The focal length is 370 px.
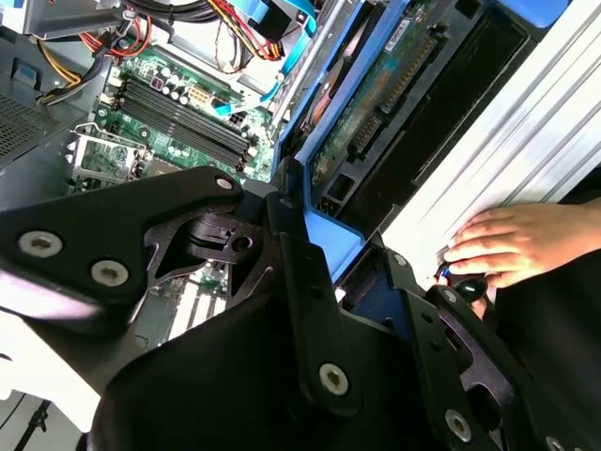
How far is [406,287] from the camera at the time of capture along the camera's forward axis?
4.56 inches

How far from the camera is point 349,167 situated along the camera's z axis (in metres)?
0.133

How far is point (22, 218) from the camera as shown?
0.067 meters

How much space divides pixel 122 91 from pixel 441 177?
35.5 centimetres

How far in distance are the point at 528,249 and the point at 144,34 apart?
0.461 m

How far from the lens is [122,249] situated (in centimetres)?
7.2

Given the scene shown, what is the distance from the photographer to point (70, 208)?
0.244 feet

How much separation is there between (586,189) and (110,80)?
563 millimetres

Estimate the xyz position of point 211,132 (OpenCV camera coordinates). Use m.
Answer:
(-0.089, -0.093, 0.376)

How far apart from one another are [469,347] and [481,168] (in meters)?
0.379

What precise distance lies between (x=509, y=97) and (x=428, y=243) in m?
0.195

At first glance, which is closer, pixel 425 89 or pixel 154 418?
pixel 154 418

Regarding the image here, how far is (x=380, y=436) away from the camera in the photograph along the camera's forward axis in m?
0.067

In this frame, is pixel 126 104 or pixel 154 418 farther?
pixel 126 104

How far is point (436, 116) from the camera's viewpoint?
0.387ft

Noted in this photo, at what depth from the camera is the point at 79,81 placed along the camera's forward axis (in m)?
0.328

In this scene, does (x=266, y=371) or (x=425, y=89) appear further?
(x=425, y=89)

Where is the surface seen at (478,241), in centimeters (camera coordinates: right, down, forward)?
(21.3, 2.2, 44.0)

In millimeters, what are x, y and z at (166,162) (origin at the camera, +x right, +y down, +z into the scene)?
(-141, -66, 395)

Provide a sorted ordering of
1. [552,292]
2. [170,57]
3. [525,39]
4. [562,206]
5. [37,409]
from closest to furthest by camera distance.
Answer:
[525,39] → [170,57] → [562,206] → [552,292] → [37,409]

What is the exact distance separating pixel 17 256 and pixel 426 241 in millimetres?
477

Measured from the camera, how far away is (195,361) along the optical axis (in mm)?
64

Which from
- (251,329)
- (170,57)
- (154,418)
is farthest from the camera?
(170,57)
